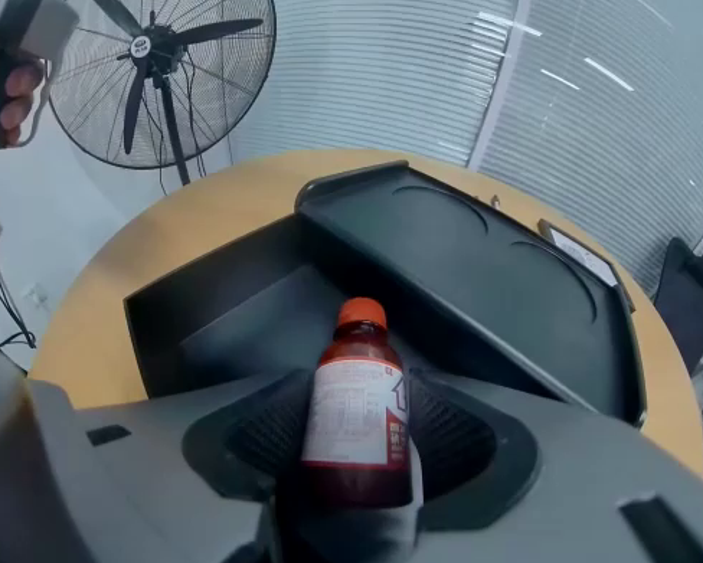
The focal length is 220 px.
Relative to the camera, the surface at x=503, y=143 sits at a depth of 51.0 centimeters.
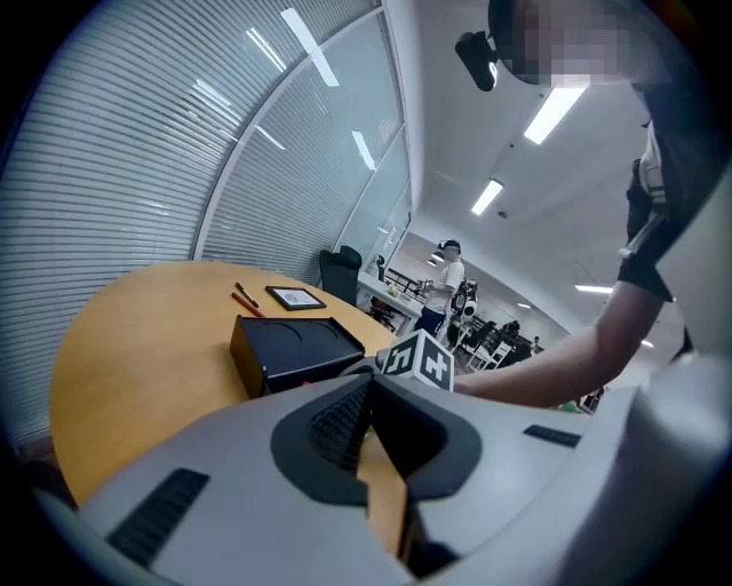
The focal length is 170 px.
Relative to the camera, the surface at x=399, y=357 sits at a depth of 19.5 centimeters.
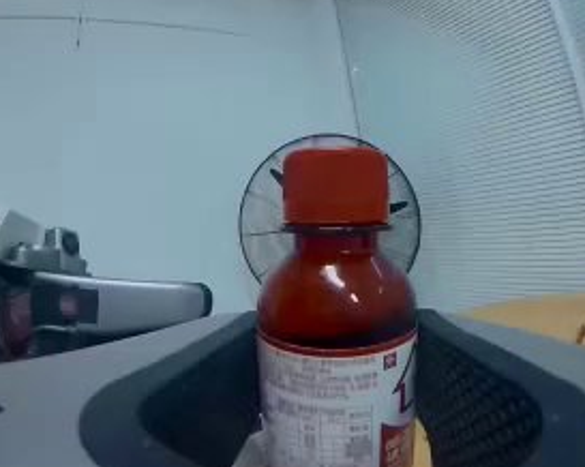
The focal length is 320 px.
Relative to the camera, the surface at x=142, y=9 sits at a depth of 136.5 centimeters.
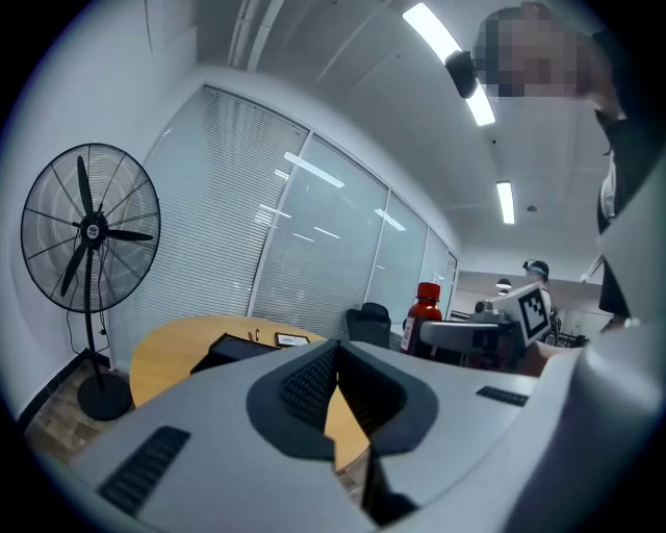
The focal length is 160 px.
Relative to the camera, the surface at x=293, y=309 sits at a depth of 125.8 centimeters.
